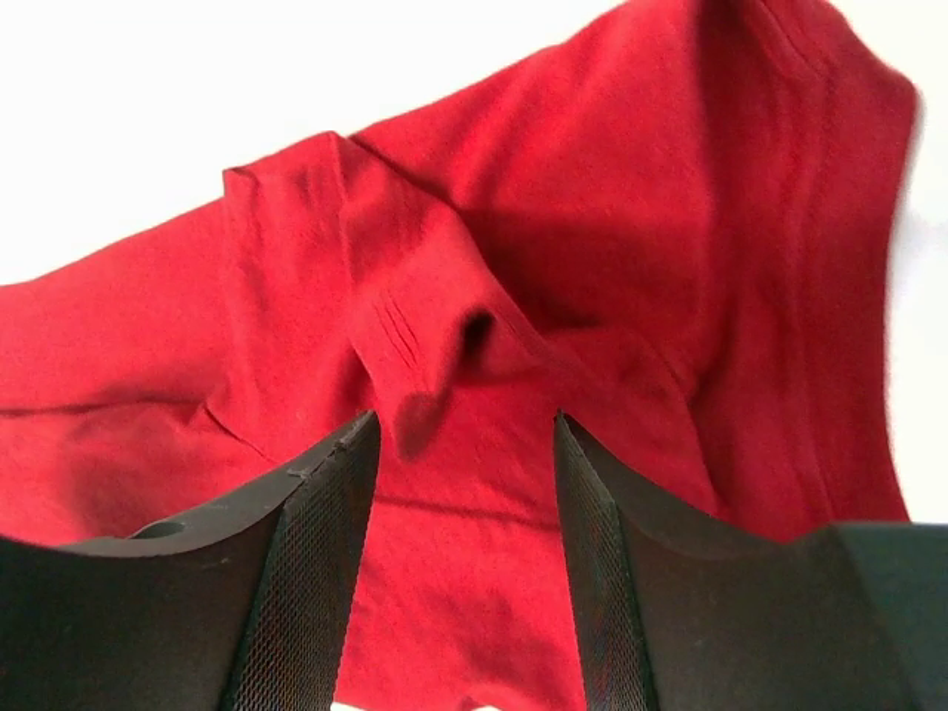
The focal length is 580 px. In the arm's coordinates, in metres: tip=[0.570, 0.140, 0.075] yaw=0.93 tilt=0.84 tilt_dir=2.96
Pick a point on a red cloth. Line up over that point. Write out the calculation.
Red cloth: pixel (630, 233)
Going straight down, the gripper lands at: (525, 396)
Gap right in the picture ≈ 0.032 m
Gap up in the picture ≈ 0.050 m
Picture right, in the arm's axes = (cos(yaw), sin(yaw)) = (cos(0.93), sin(0.93)) = (0.598, 0.802)
Picture up, in the arm's axes = (-sin(yaw), cos(yaw)) = (-0.802, 0.598)
Move = gap right × picture right + gap up × picture up = 0.032 × (0.598, 0.802) + 0.050 × (-0.802, 0.598) = (-0.021, 0.056) m
New position = tip + move = (0.570, 0.140) + (-0.021, 0.056) = (0.549, 0.196) m
Length of the move = √((-0.021)² + 0.056²) = 0.060 m
Already lined up (within 0.02 m)? 0.060 ≥ 0.02, so no
